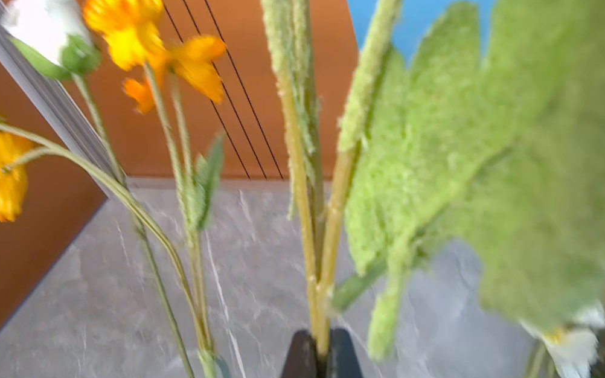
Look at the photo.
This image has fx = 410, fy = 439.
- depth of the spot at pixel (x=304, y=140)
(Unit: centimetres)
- 8.1 cm
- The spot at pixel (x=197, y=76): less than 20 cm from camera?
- no
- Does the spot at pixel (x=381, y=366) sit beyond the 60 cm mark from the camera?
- no
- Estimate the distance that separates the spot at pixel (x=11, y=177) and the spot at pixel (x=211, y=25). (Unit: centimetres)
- 32.3 cm
